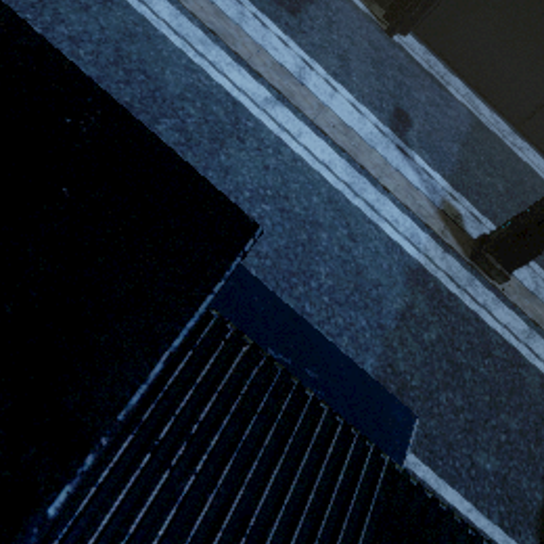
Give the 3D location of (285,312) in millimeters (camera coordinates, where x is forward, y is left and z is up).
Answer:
(2279, -46, -136)

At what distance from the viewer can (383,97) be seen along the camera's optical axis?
36.4ft

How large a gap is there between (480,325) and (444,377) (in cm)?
138

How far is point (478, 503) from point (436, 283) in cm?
293

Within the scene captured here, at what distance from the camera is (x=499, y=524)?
7.37 metres

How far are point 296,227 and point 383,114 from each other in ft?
12.2

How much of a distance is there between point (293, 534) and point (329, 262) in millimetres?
6395

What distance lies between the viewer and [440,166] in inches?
430

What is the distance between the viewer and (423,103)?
11.8 metres

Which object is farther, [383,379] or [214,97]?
[214,97]

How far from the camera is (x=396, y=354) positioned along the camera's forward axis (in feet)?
25.8

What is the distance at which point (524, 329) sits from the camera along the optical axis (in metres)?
9.74

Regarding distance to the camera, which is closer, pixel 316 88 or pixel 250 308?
pixel 250 308

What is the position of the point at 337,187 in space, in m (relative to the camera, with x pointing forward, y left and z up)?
(8.98, -0.89, 1.15)

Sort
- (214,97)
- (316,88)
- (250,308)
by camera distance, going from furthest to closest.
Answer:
1. (316,88)
2. (214,97)
3. (250,308)

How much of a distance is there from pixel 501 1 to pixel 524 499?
893cm

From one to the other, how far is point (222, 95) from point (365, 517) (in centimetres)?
740

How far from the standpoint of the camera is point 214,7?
956cm

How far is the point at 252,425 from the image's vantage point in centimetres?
185

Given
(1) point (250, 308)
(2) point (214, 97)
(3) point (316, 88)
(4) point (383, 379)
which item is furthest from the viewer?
(3) point (316, 88)

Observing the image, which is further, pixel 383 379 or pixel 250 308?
pixel 383 379

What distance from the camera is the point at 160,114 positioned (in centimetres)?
774

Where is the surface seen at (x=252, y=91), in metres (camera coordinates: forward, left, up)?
(9.03, 0.27, 2.46)
